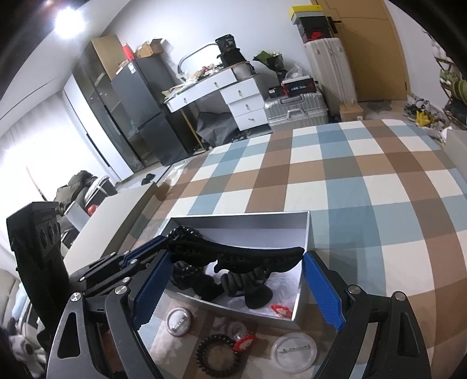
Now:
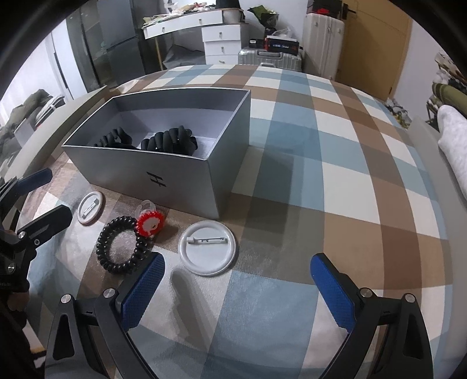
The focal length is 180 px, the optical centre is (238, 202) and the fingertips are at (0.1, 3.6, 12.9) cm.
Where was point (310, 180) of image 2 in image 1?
[372, 271]
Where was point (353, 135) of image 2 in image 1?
[402, 194]
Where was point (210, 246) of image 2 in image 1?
[297, 352]
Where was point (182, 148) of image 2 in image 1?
[263, 287]
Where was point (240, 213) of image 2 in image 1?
[317, 321]
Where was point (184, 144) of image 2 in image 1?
[264, 282]
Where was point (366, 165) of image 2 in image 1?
[419, 227]
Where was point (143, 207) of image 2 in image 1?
[234, 327]
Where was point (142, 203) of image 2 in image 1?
[233, 323]
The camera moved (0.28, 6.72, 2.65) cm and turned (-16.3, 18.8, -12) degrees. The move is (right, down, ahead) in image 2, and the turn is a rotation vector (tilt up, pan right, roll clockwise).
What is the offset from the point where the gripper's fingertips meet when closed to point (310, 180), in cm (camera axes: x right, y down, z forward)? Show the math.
In image 1: (372, 271)
Lens distortion: too large to triangulate
Estimated depth ≈ 15.9 cm
Right of the camera ≈ 6.7 cm
Down from the camera ≈ -2.0 cm
Offset = (right, down, depth) - fingertips = (6.7, -2.0, 15.9) - (0.1, 3.6, 12.9) = (6.6, -5.6, 3.0) cm
Between the fingers? no
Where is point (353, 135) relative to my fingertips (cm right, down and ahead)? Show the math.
In image 1: (402, 194)
Lens distortion: too large to triangulate
Estimated depth ≈ 20.5 cm
Right of the camera ≈ 16.2 cm
Down from the camera ≈ -9.5 cm
Offset = (right, down, depth) - fingertips = (16.2, -9.5, 20.5) - (0.1, 3.6, 12.9) = (16.1, -13.1, 7.6) cm
Between the fingers? no
